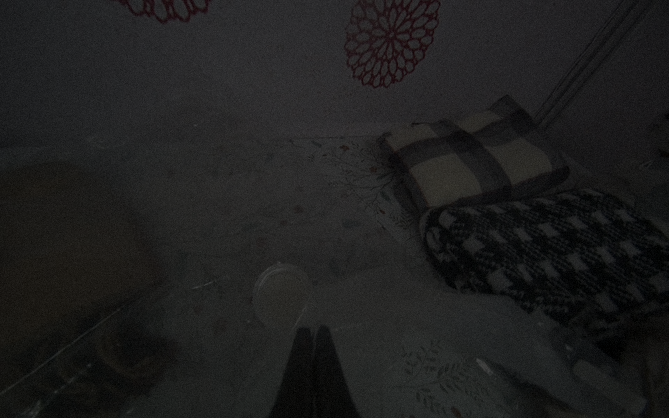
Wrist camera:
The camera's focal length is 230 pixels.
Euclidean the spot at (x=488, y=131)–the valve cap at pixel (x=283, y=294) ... 40.9 centimeters
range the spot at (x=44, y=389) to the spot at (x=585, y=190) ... 63.8 centimeters
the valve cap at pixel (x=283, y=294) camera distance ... 26.0 centimeters
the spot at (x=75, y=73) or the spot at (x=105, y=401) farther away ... the spot at (x=75, y=73)
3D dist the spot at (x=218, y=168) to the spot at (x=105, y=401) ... 29.0 centimeters
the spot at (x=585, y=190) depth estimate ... 32.8 centimeters
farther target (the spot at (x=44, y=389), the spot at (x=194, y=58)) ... the spot at (x=194, y=58)
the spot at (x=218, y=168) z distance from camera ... 39.1 centimeters
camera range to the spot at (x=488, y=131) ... 39.2 centimeters
